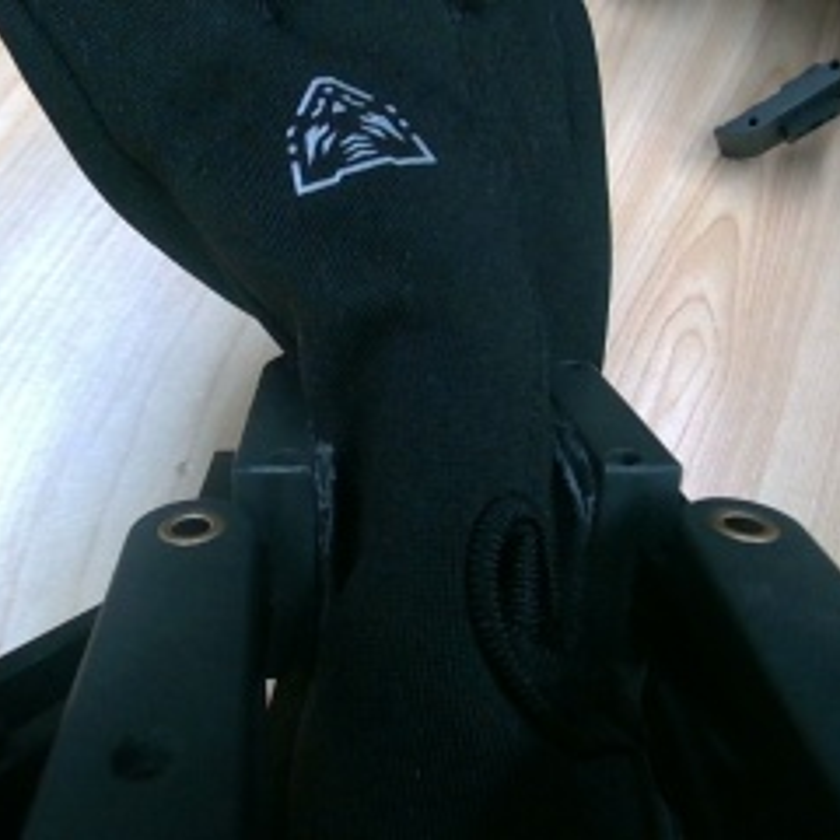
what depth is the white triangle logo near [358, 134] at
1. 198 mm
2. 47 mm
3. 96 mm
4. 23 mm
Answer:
3. 96 mm
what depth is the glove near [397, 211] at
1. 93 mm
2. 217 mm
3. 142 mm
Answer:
1. 93 mm
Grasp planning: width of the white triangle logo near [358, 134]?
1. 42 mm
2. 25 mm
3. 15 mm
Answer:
3. 15 mm
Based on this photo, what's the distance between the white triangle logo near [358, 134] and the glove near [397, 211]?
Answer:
12 mm
